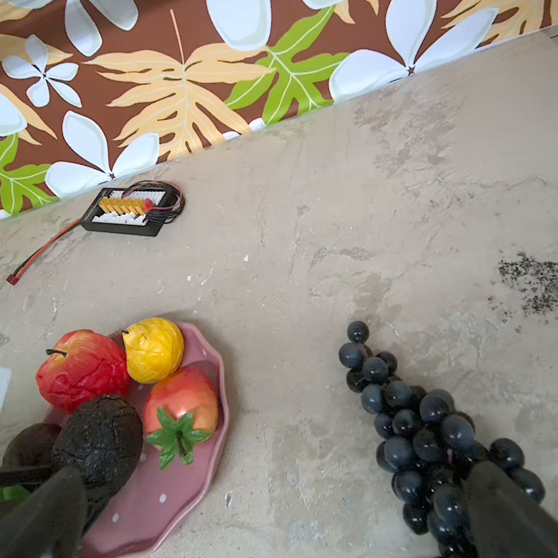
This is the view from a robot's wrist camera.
To center the pink polka-dot fruit bowl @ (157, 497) on the gripper's axis, what sideways and vertical motion is required? left: 0.093 meters and down: 0.200 meters
How far in front of the end effector tip, along its axis, is the pink polka-dot fruit bowl? 0.137 meters
How deep is the dark purple fruit @ (507, 454) relative to the fingertips, in the gripper's pointing direction? 0.093 meters
State the lateral offset of the dark purple fruit @ (507, 454) with respect to the gripper tips. right: 0.135 meters
